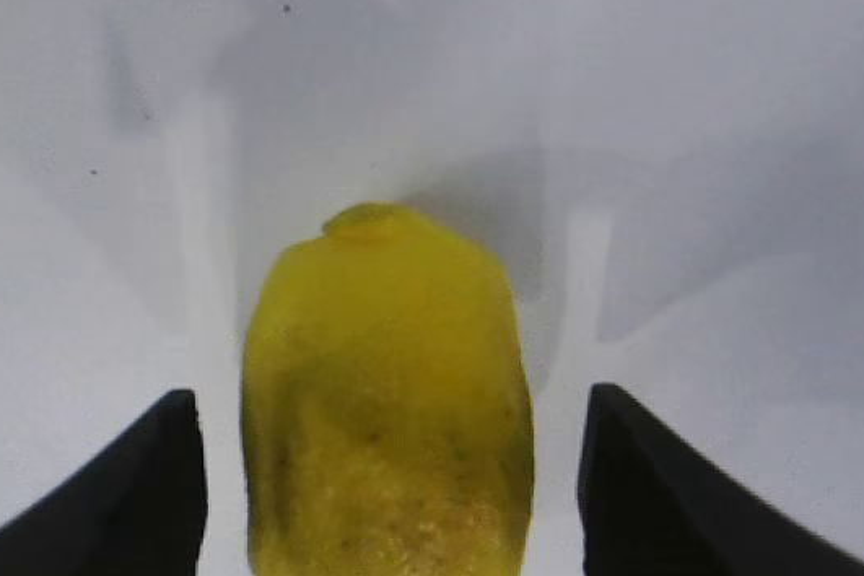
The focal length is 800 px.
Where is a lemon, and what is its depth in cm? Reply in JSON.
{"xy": [386, 474], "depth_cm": 9.8}
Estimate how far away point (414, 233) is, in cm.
10.6
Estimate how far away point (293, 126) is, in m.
0.128
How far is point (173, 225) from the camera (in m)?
0.132
